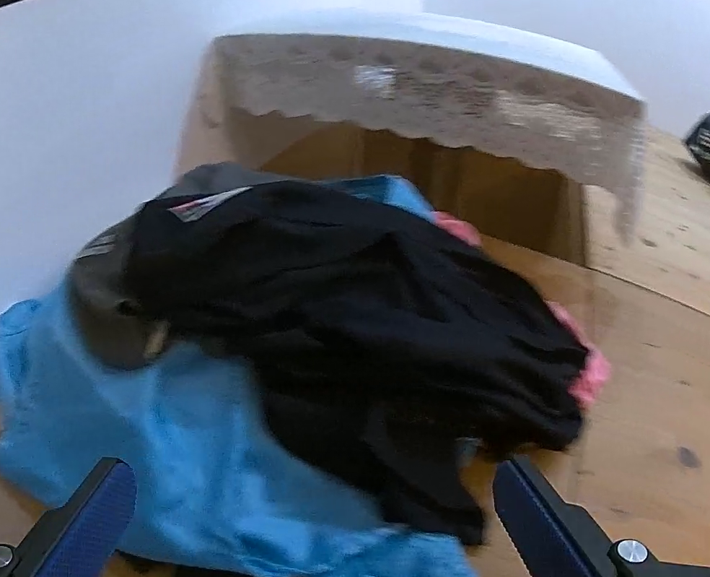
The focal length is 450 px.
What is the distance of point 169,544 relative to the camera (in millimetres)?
280

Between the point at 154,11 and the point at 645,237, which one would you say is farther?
the point at 645,237

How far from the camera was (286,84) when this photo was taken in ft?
2.17

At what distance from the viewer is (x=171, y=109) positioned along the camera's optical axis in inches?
24.61

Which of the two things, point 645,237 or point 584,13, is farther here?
point 584,13

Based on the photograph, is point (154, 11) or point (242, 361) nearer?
point (242, 361)

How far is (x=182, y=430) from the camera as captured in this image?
0.33m

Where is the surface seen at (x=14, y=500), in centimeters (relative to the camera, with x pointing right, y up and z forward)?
(-35.7, -21.8, 32.5)

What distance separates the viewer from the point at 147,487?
11.38 inches

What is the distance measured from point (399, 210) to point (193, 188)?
0.685 ft

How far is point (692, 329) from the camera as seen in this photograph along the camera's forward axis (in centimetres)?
55.0

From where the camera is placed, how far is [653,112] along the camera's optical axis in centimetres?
137.8

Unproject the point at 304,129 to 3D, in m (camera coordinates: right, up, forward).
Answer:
(-0.117, 0.393, 1.040)

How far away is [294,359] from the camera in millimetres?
340

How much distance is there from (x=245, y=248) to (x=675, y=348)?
1.946 ft

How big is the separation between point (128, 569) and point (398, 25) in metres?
0.88

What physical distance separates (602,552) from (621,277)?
698 millimetres

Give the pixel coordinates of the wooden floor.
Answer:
(684, 419)
